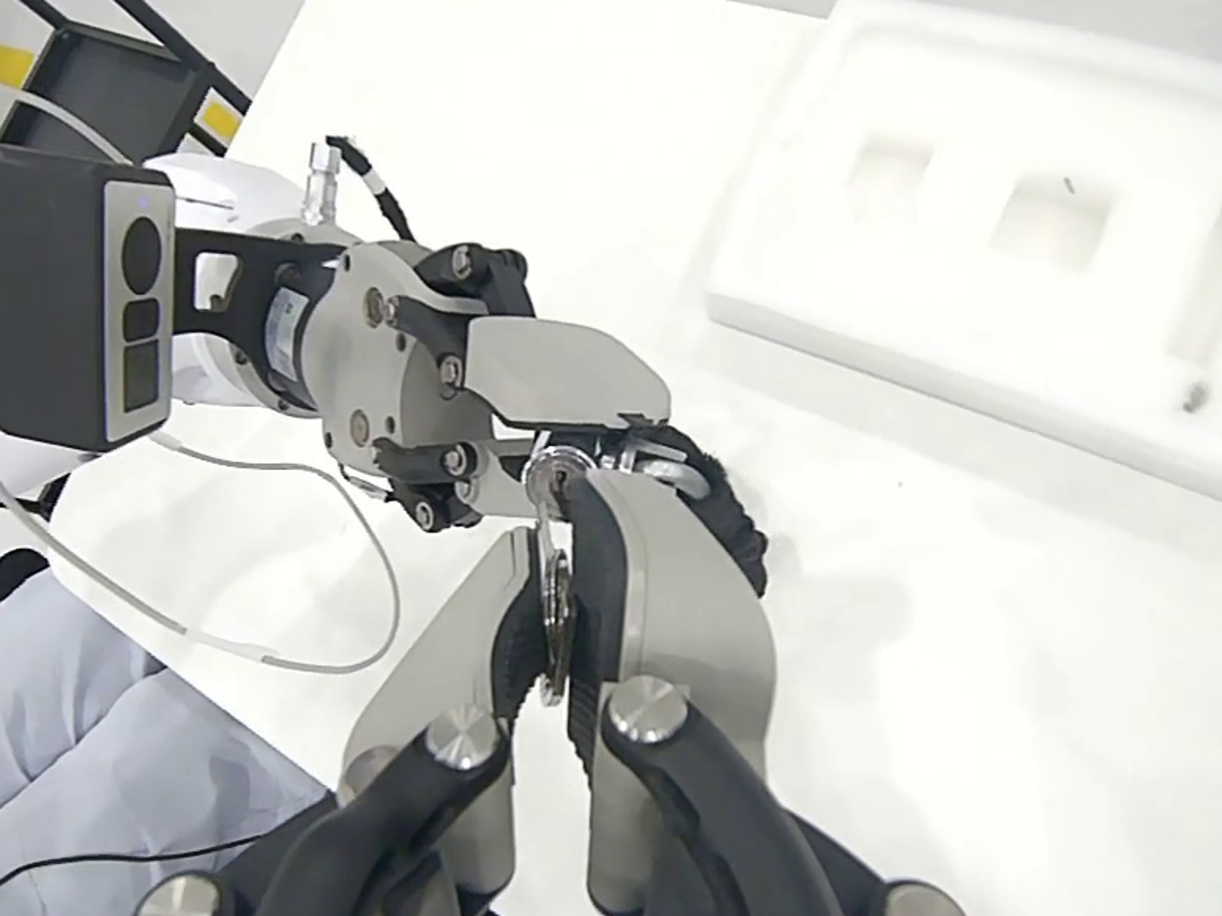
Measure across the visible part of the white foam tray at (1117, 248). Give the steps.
Real size ≈ 20.7 cm
Edges: (994, 414), (1123, 43)
Apparent size = √((1123 − 994)² + (414 − 43)²) = 393 px
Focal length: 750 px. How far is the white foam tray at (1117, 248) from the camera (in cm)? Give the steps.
Distance = focal length × real size ÷ apparent size = 750 × 20.7 ÷ 393 = 39.5 cm
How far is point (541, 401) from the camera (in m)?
0.182
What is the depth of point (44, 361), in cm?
17.7
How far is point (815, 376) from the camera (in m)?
0.444
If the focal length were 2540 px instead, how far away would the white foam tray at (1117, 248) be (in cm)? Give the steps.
Distance = focal length × real size ÷ apparent size = 2540 × 20.7 ÷ 393 = 133.8 cm
